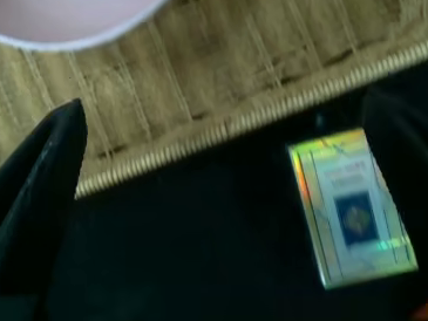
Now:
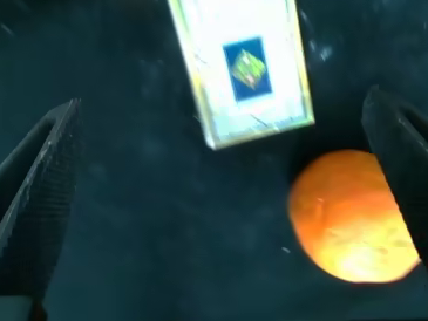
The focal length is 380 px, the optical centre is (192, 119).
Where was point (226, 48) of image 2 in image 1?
[337, 201]
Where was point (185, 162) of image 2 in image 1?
[297, 297]
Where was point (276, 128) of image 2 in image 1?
[383, 272]
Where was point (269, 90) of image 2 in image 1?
[375, 237]
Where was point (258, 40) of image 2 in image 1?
[365, 194]
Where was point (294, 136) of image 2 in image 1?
[398, 278]
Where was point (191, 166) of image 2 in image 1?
[302, 302]
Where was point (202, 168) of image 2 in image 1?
[312, 304]
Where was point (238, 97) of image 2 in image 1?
[348, 242]
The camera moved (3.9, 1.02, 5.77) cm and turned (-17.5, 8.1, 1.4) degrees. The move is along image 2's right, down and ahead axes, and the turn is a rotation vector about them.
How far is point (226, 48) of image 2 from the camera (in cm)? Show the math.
In image 1: (337, 201)
Lens distortion: small
Without the rotation = (337, 201) rotated by (17.5, -8.1, -1.4) degrees = (277, 80)
Disparity in x = 277 - 226 = 51 px
Pixels from centre = 277 - 192 = 85 px
Depth = (focal length * move right - pixels from centre * move ahead) / disparity = (380 * 3.9 - 85 * 5.77) / 51 = (1482 - 490.45) / 51 = 991.55 / 51 = 19.4 cm
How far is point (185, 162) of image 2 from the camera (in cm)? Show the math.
In image 1: (297, 297)
Lens distortion: small
Without the rotation = (297, 297) rotated by (17.5, -8.1, -1.4) degrees = (237, 165)
Disparity in x = 237 - 185 = 52 px
Pixels from centre = 237 - 192 = 45 px
Depth = (focal length * move right - pixels from centre * move ahead) / disparity = (380 * 3.9 - 45 * 5.77) / 52 = (1482 - 259.65) / 52 = 1222.35 / 52 = 23.5 cm
